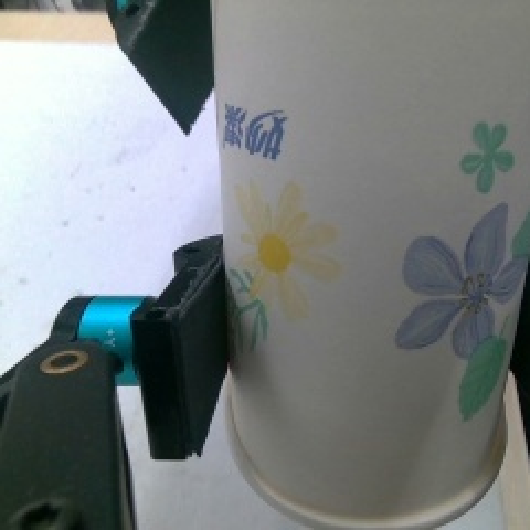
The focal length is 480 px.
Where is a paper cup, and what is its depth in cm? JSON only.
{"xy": [385, 93], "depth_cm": 6.0}
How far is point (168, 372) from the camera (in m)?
0.073
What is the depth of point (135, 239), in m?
0.259
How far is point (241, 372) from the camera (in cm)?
8.9
